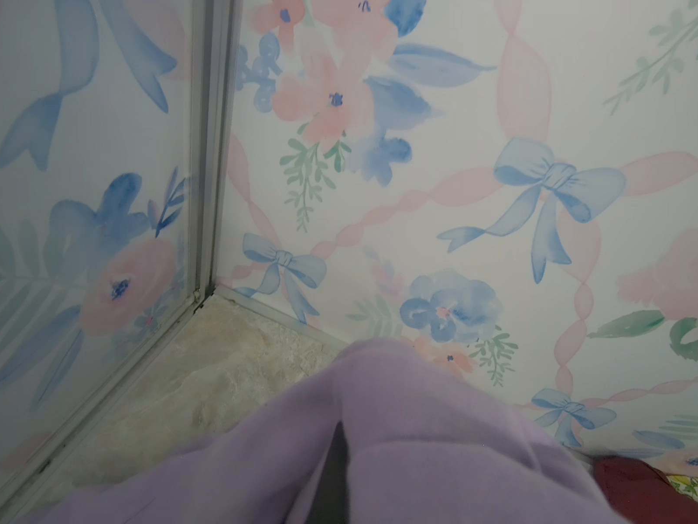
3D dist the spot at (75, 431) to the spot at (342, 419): 0.448 metres
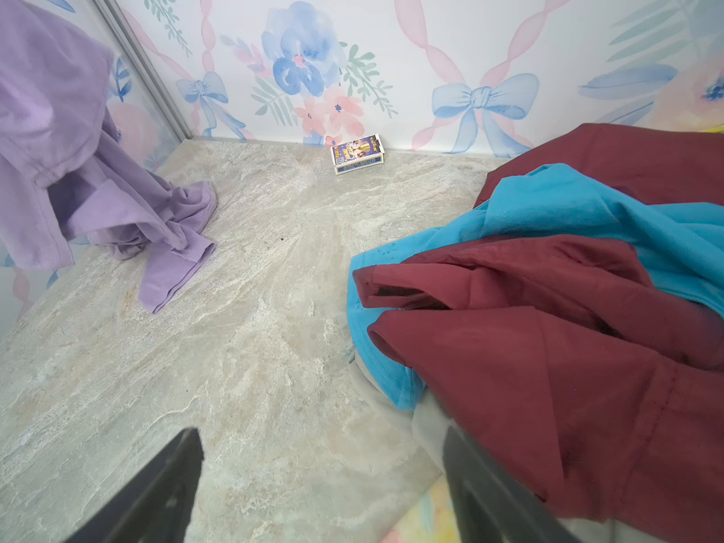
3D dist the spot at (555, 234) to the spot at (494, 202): 0.058 metres
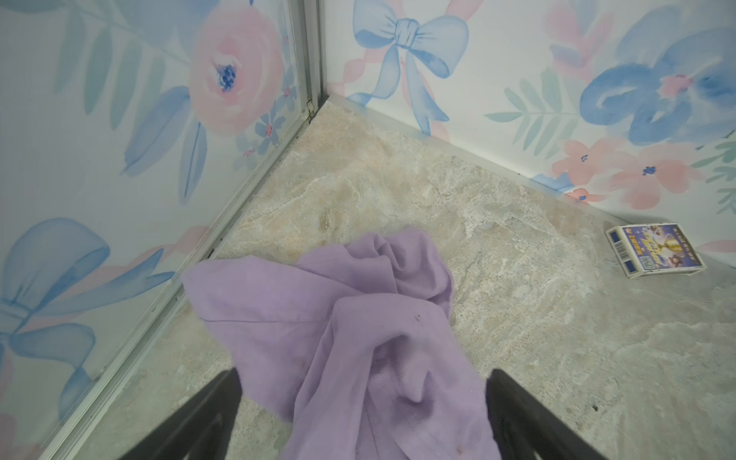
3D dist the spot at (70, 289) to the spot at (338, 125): 0.317 metres
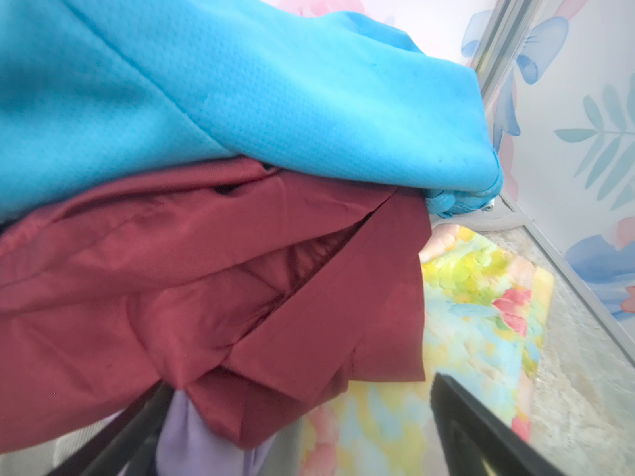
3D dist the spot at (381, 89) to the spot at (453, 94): 0.067 metres
